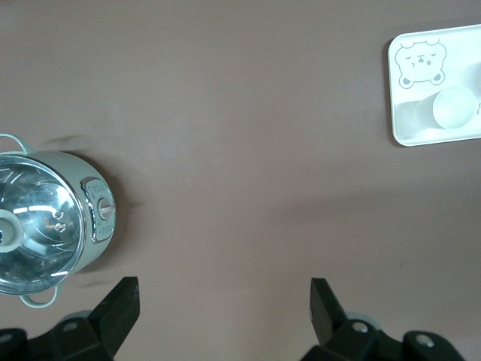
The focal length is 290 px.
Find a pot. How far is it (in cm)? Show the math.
Location: (57, 204)
Edges: (57, 152), (57, 296)
Apparent span = 296 - 152 = 144 px
Actual span ~ 26.3 cm
Distance = focal length * actual span / apparent span = 290 * 26.3 / 144 = 53.0 cm
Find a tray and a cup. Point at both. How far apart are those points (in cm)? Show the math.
Tray: pixel (433, 62), depth ~ 58.4 cm
Cup: pixel (448, 109), depth ~ 51.8 cm
Gap across the image ~ 11.4 cm
Depth gap = 58.4 - 51.8 = 6.6 cm
Total distance = sqrt(gap across the image**2 + depth gap**2) = sqrt(11.4**2 + 6.6**2) = 13.2 cm
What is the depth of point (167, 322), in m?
0.648
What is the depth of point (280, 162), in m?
0.608
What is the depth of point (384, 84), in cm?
59.0
